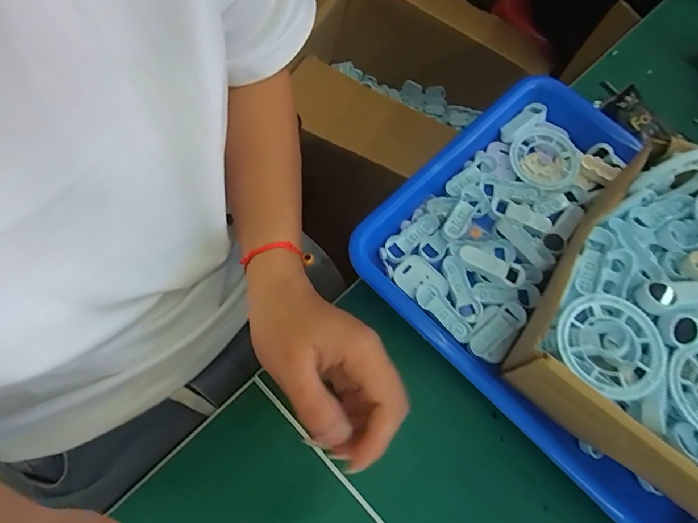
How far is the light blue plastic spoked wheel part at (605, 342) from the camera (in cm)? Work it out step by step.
Endpoints: (557, 347), (666, 348)
True span ≈ 6.1 cm
Apparent span = sqrt((666 - 557)^2 + (348 - 347)^2) = 109 px
Focal length ≈ 400 px
Distance from the camera = focal length * true span / apparent span = 400 * 6.1 / 109 = 22.4 cm
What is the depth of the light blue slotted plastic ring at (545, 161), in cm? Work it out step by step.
Endpoints: (509, 154), (582, 154)
True span ≈ 6.2 cm
Apparent span = 582 - 509 = 73 px
Distance from the camera = focal length * true span / apparent span = 400 * 6.2 / 73 = 34.0 cm
